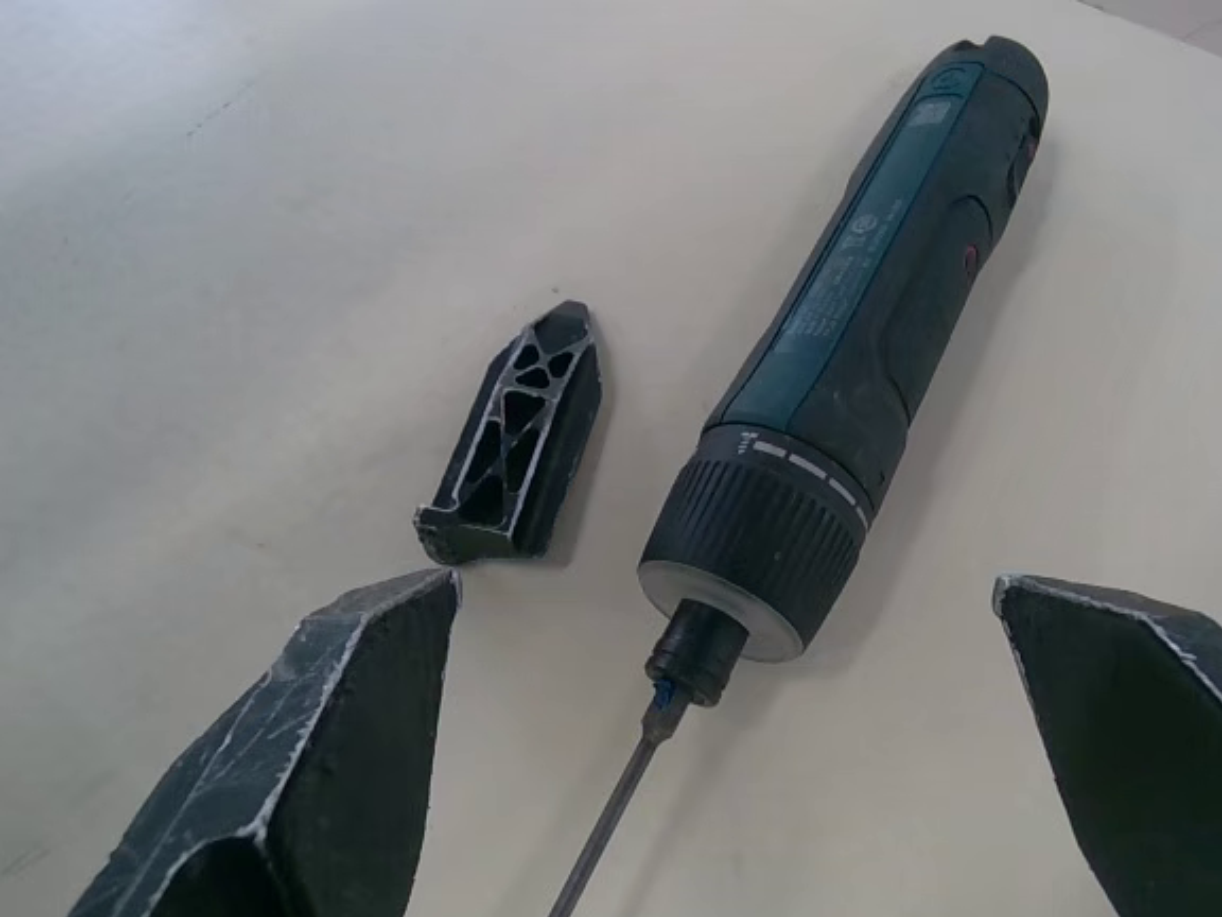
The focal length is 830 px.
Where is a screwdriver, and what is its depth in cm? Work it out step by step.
Pixel: (775, 497)
Endpoints: (694, 453), (864, 538)
Size in the image = √((864 - 694)² + (538 - 453)²) = 190 px
Real size ≈ 3.8 cm
Distance = focal length · real size / size in the image = 830 · 3.8 / 190 = 16.6 cm
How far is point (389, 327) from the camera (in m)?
0.207
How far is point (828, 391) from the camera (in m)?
0.166
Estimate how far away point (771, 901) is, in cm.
13.6
